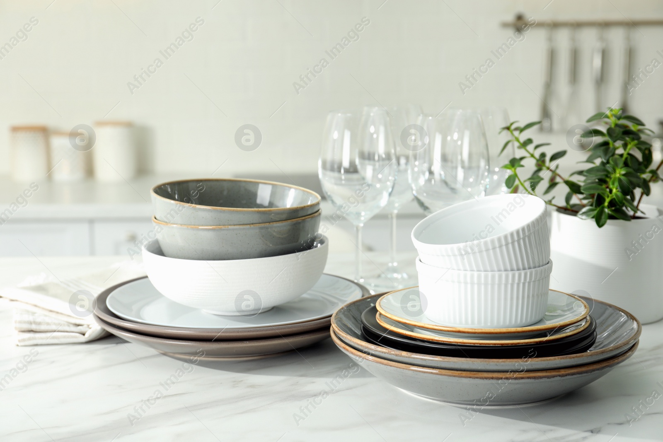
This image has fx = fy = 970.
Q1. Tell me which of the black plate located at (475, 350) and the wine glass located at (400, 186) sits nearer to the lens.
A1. the black plate

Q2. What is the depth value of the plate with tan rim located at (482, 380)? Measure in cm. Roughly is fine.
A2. 77 cm

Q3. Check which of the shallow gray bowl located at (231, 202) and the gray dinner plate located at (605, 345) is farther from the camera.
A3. the shallow gray bowl

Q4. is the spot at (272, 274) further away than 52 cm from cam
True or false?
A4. true

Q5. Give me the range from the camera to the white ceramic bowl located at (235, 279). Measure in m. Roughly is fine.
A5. 0.91 m

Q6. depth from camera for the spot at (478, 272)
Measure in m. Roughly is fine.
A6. 0.82 m

